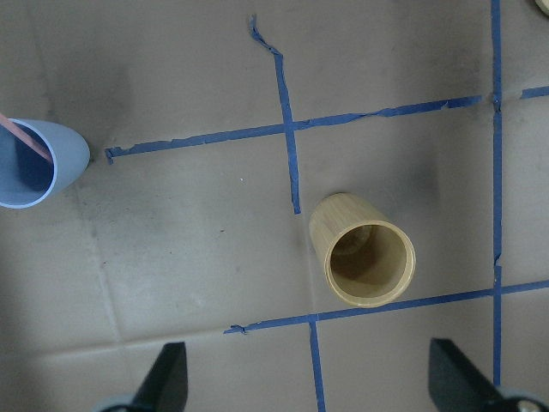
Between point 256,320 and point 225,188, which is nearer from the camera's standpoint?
point 225,188

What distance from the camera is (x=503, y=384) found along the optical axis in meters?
0.533

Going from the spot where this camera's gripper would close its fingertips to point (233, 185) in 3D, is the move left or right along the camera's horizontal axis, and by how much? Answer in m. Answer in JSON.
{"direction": "left", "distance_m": 0.064}

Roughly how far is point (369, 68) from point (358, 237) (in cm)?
19.0

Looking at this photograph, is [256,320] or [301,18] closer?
[301,18]

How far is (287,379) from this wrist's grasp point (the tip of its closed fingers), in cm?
40.0

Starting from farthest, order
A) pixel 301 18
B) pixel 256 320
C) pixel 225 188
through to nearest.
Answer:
pixel 256 320, pixel 225 188, pixel 301 18

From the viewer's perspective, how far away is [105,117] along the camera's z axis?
435 mm

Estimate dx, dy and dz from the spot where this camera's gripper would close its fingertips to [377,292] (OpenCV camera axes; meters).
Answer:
(0.081, 0.023, 0.210)

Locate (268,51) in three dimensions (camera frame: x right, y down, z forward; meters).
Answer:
(-0.011, -0.162, 0.423)

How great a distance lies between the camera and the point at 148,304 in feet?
1.603

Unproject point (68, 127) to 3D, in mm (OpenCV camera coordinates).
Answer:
(-231, -83, 432)

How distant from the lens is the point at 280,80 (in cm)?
43.1

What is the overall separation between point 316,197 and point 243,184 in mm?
86

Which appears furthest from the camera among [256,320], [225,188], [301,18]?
[256,320]

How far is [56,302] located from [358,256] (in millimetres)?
371

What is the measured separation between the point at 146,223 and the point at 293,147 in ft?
0.635

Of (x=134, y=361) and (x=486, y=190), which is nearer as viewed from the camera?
(x=486, y=190)

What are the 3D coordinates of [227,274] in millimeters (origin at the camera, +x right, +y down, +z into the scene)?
(-63, 86, 482)

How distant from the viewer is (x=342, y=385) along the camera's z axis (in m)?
0.525

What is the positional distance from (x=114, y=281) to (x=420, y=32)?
452 mm

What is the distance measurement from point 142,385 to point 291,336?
0.411m

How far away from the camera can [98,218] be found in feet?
1.513

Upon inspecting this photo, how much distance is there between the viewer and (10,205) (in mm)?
350

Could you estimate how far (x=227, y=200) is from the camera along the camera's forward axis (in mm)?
461

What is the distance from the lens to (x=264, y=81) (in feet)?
1.412

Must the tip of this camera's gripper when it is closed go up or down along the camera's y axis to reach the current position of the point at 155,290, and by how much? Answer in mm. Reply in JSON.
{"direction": "down", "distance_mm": 47}
